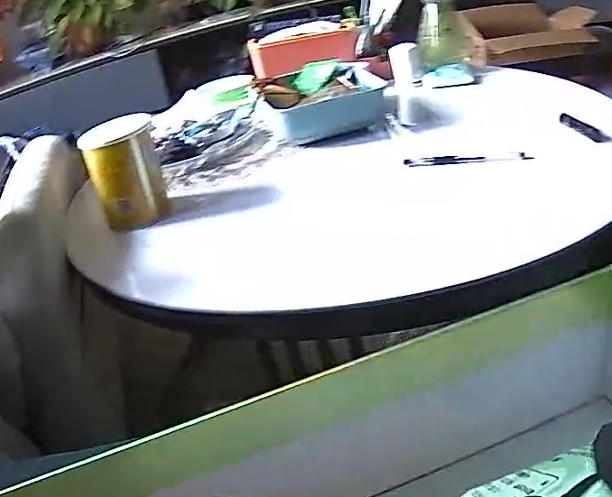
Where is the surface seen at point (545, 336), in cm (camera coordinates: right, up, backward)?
(9.0, -3.2, -24.2)

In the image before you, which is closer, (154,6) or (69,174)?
(69,174)

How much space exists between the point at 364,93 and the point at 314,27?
27.2 centimetres

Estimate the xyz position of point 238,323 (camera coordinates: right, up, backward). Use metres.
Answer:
(-0.058, -0.063, -0.578)

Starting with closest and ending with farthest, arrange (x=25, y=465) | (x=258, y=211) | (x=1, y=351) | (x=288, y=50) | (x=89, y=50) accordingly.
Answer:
(x=25, y=465), (x=1, y=351), (x=258, y=211), (x=288, y=50), (x=89, y=50)

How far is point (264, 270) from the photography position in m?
0.630

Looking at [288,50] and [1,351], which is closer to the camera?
[1,351]

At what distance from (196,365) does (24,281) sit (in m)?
0.582

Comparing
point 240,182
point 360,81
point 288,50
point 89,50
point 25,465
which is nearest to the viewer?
point 25,465

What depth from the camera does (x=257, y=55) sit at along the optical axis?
1090 mm

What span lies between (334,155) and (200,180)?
0.557 feet

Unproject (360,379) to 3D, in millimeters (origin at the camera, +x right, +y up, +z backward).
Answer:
(18, -43, -221)

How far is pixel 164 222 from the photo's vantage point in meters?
0.767

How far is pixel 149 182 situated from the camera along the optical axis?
771mm

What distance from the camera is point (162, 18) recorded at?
214.9 cm

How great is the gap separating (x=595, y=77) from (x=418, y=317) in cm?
199.6

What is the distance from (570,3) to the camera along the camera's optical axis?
2299 millimetres

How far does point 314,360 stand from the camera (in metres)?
0.630

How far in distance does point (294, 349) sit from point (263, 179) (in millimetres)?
265

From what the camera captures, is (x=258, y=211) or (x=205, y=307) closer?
(x=205, y=307)

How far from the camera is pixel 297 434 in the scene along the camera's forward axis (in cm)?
22.1

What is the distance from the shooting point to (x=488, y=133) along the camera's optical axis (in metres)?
0.835

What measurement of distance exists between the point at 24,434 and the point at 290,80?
64.2 centimetres
